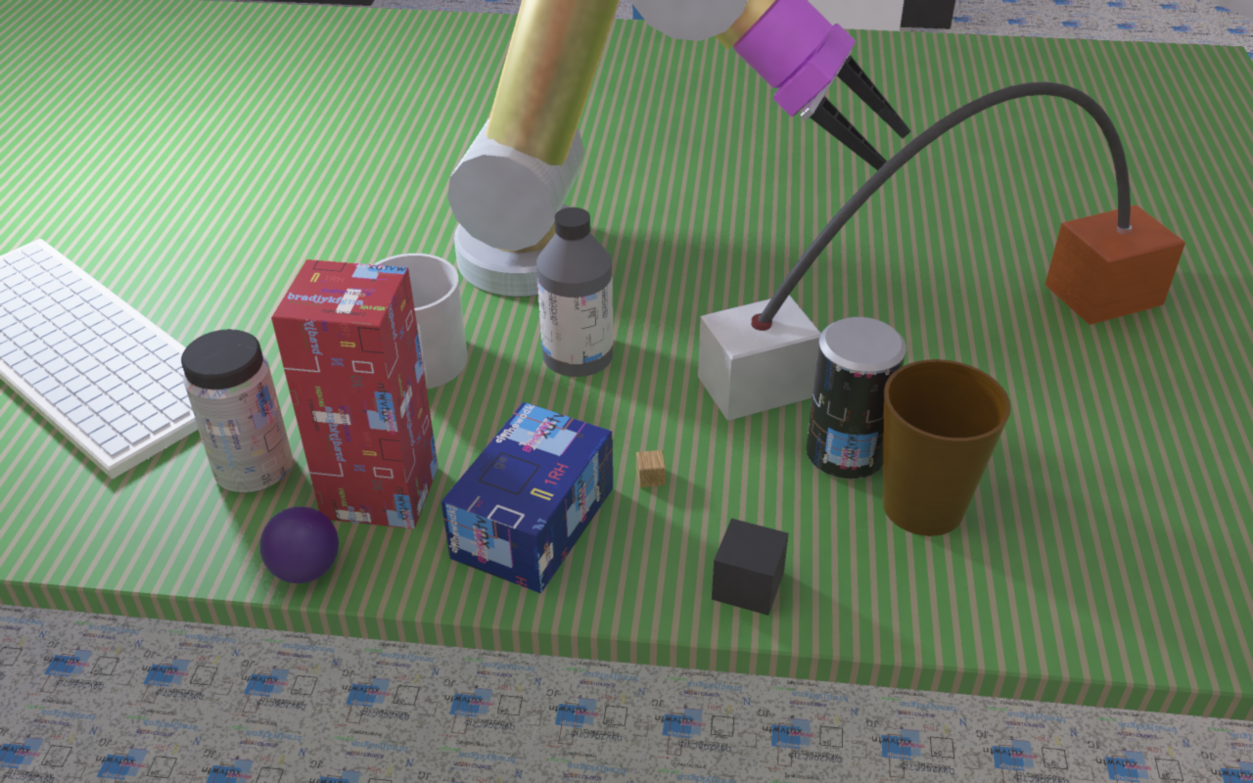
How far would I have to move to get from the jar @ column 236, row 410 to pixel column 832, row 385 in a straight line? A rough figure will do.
45 centimeters

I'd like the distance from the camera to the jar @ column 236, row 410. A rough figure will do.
92 centimeters

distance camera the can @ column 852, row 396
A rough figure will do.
92 centimeters

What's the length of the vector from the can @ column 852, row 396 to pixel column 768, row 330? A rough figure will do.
12 centimeters

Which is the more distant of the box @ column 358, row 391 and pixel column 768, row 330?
pixel column 768, row 330

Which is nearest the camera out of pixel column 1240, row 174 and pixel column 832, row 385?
pixel column 832, row 385

